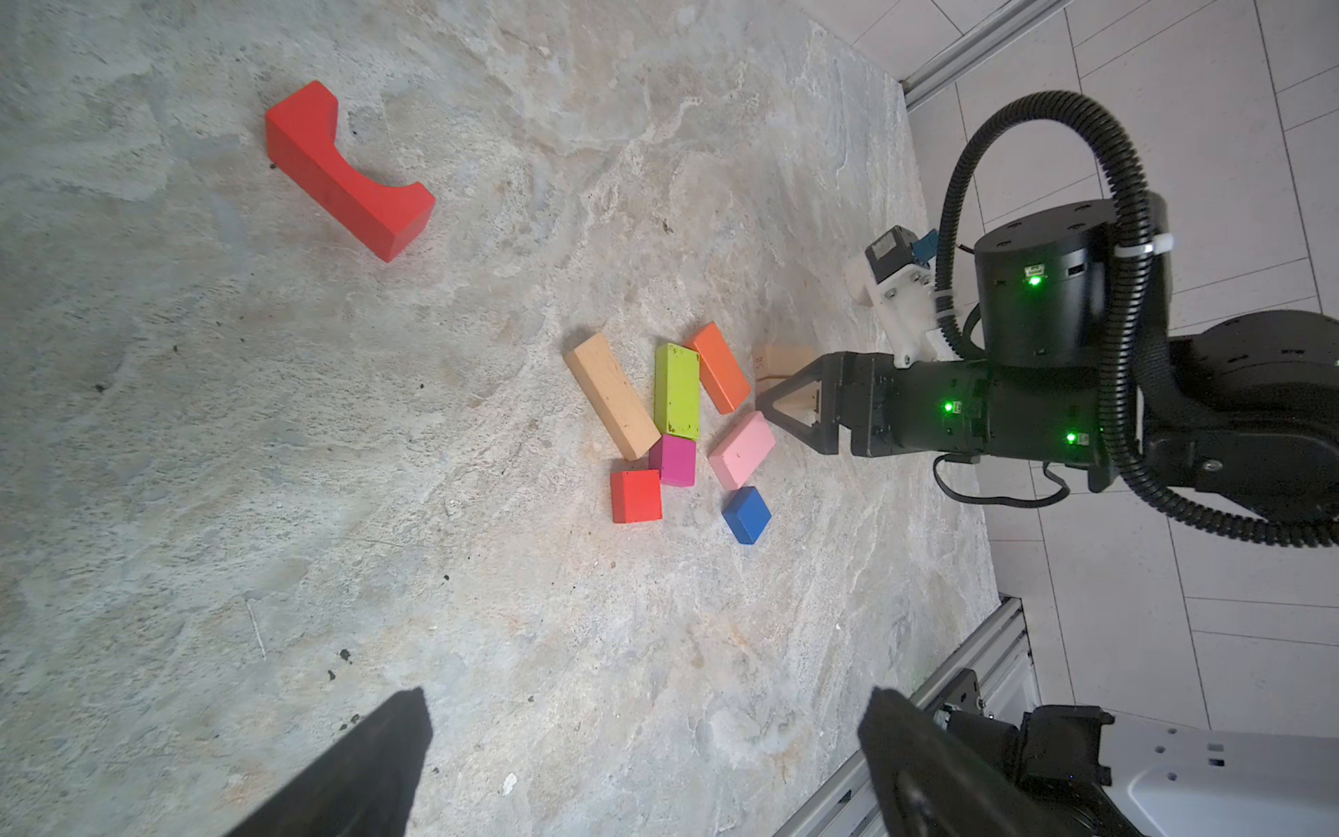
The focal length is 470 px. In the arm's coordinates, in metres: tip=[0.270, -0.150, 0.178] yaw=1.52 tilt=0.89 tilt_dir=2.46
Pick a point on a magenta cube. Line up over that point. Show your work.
Magenta cube: at (676, 451)
Spot straight below the gripper: (431, 624)
Error right in the image ~ 0.141 m
Error up in the image ~ 0.093 m
Image right, in the arm's axes = (cos(yaw), sin(yaw)) = (cos(1.52), sin(1.52)) = (0.051, 0.999)
Image up, in the arm's axes = (-sin(yaw), cos(yaw)) = (-0.999, 0.051)
Move = error right * image right + error up * image up = 0.141 * (0.051, 0.999) + 0.093 * (-0.999, 0.051) = (-0.086, 0.146) m
Target = tip + move = (0.270, -0.150) + (-0.086, 0.146) = (0.184, -0.004) m
Length of the move = sqrt((-0.086)**2 + 0.146**2) = 0.169 m
Lined up already (within 0.02 m)? 0.169 >= 0.02, so no
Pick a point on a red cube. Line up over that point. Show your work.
Red cube: at (634, 486)
Spot straight below the gripper: (431, 624)
Error right in the image ~ 0.108 m
Error up in the image ~ 0.070 m
Image right, in the arm's axes = (cos(yaw), sin(yaw)) = (cos(1.52), sin(1.52)) = (0.051, 0.999)
Image up, in the arm's axes = (-sin(yaw), cos(yaw)) = (-0.999, 0.051)
Move = error right * image right + error up * image up = 0.108 * (0.051, 0.999) + 0.070 * (-0.999, 0.051) = (-0.064, 0.111) m
Target = tip + move = (0.270, -0.150) + (-0.064, 0.111) = (0.206, -0.039) m
Length of the move = sqrt((-0.064)**2 + 0.111**2) = 0.128 m
Lined up already (within 0.02 m)? 0.128 >= 0.02, so no
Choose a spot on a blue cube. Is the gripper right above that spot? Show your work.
Blue cube: at (746, 510)
Spot straight below the gripper: (431, 624)
Error right in the image ~ 0.210 m
Error up in the image ~ 0.061 m
Image right, in the arm's axes = (cos(yaw), sin(yaw)) = (cos(1.52), sin(1.52)) = (0.051, 0.999)
Image up, in the arm's axes = (-sin(yaw), cos(yaw)) = (-0.999, 0.051)
Move = error right * image right + error up * image up = 0.210 * (0.051, 0.999) + 0.061 * (-0.999, 0.051) = (-0.050, 0.213) m
Target = tip + move = (0.270, -0.150) + (-0.050, 0.213) = (0.220, 0.063) m
Length of the move = sqrt((-0.050)**2 + 0.213**2) = 0.219 m
Lined up (within 0.02 m)? 0.219 >= 0.02, so no
